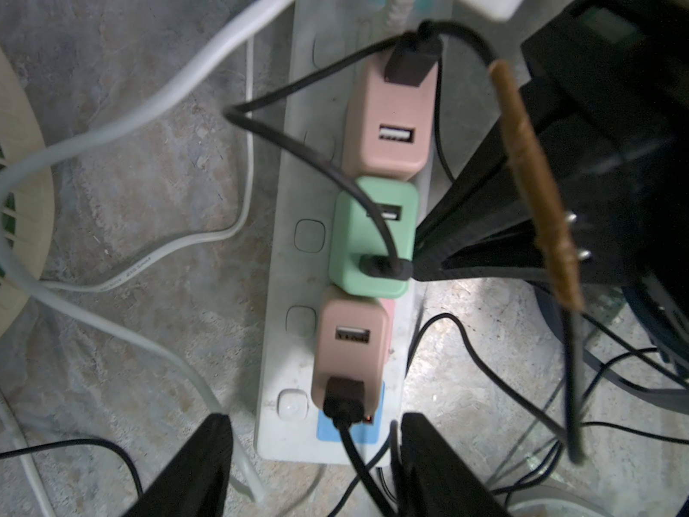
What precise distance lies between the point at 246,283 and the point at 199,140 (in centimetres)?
8.1

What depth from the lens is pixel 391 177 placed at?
0.361 ft

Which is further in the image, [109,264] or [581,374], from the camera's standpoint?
[109,264]

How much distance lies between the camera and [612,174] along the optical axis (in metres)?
0.085

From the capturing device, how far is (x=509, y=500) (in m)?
0.204

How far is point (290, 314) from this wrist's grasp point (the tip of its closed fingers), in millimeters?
58

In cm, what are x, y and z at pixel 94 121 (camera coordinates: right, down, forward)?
(-14.0, -7.1, 14.8)

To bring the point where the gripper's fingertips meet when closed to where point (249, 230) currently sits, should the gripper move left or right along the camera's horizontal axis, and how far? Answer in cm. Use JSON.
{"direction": "left", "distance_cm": 4.7}

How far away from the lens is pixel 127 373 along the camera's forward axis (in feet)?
0.521

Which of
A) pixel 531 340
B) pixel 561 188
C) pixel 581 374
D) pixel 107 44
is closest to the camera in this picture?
pixel 581 374

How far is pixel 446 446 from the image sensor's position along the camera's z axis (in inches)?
3.08

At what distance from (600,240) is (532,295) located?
10.6cm

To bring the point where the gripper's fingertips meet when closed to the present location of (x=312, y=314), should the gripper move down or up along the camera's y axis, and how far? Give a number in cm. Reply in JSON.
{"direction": "up", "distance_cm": 2.5}

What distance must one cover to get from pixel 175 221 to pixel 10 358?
0.121 meters

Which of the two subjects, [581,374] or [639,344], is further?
[639,344]

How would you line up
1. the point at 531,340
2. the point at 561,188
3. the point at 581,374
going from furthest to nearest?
1. the point at 531,340
2. the point at 561,188
3. the point at 581,374

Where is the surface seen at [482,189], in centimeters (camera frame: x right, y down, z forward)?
(4.9, -2.3, 11.2)

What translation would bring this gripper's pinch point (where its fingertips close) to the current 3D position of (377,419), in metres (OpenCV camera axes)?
(0.027, 0.030, 0.064)

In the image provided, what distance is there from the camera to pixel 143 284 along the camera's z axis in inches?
6.19

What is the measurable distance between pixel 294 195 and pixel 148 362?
0.128 meters

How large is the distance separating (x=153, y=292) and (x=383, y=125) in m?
0.150

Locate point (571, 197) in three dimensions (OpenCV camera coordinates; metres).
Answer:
(0.066, -0.017, 0.093)

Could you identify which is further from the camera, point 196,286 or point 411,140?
point 196,286

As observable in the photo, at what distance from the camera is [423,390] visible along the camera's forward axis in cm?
19.3

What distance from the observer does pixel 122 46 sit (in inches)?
5.84

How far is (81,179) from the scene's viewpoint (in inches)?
5.84

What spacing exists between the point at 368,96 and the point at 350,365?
0.295 ft
